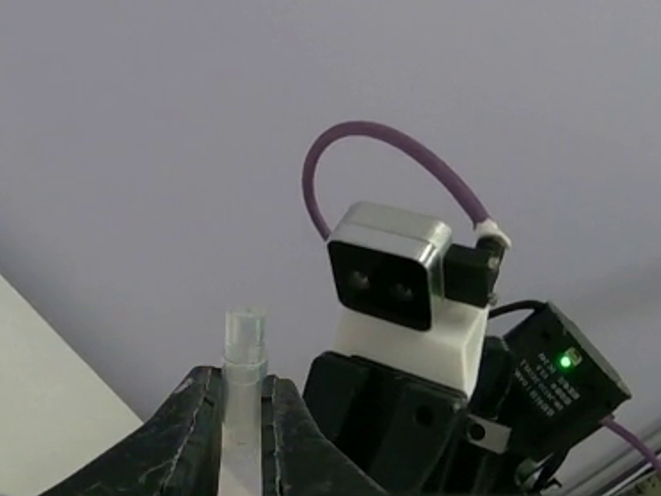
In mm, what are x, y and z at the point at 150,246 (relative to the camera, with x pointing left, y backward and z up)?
(206, -785, 2)

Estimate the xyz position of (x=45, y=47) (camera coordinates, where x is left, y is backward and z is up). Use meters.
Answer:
(0.311, -0.755, 0.218)

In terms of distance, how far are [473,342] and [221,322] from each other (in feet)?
1.84

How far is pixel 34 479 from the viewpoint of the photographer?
56.8cm

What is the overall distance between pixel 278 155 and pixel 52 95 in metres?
0.26

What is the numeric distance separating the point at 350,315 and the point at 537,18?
542 mm

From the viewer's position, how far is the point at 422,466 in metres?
0.23

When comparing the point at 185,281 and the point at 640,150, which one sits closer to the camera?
the point at 640,150

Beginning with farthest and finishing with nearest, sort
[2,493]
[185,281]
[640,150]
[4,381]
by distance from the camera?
[185,281] > [640,150] > [4,381] > [2,493]

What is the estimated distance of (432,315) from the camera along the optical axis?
0.26 meters

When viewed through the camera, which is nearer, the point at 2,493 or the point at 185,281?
the point at 2,493

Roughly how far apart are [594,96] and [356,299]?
21.59 inches

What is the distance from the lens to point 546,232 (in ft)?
2.49

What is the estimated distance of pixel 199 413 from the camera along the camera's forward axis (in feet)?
0.37

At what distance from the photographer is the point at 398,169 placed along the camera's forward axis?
0.76 m

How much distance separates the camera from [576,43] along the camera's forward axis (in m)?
0.72

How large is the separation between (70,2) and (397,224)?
0.63 metres

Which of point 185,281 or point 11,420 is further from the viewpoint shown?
point 185,281

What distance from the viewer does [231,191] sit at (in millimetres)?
771

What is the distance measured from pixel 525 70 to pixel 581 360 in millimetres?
489

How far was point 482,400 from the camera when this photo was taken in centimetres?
31.7

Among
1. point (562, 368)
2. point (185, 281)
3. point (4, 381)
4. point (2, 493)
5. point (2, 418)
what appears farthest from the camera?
point (185, 281)

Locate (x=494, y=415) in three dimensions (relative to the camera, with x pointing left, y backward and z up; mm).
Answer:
(-73, -315, -75)
